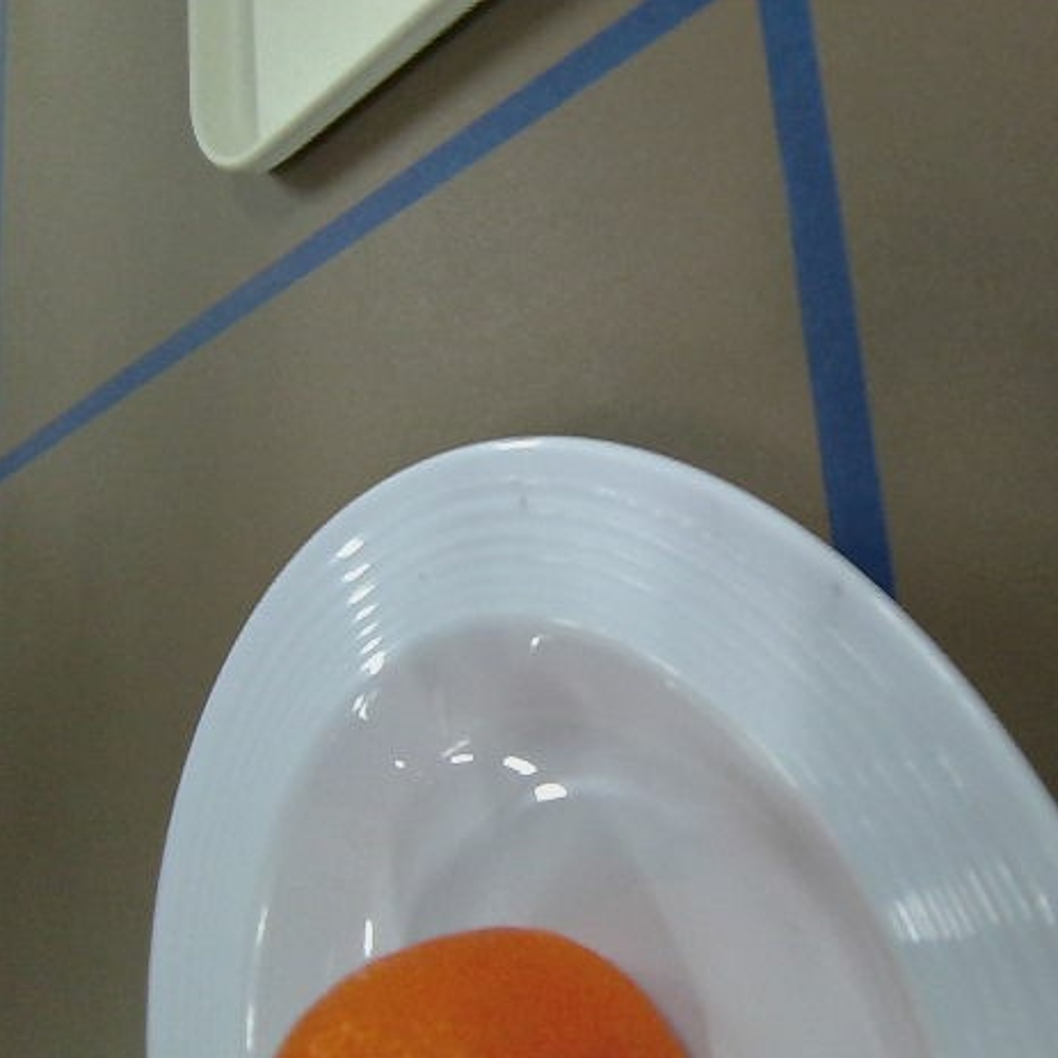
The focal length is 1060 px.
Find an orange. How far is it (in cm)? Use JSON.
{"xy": [501, 1008], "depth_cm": 16.7}
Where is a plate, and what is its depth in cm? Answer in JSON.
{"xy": [567, 688], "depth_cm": 17.7}
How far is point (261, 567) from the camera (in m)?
0.294
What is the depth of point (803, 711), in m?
0.141
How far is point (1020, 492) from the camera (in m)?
0.154
